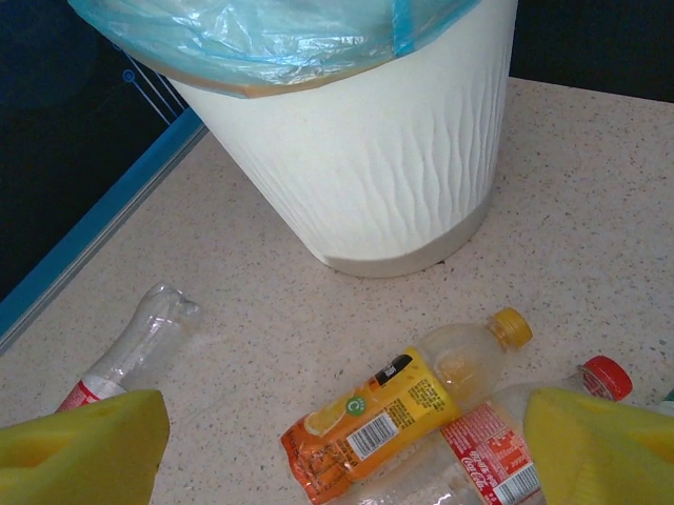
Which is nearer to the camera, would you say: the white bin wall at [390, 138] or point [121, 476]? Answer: Looks like point [121, 476].
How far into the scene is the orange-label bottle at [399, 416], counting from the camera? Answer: Its depth is about 28.9 centimetres.
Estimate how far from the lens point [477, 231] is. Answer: That's 40.6 centimetres.
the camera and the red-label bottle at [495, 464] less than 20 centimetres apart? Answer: nope
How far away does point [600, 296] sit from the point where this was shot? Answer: That's 34.2 centimetres.
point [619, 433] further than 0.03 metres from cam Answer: yep
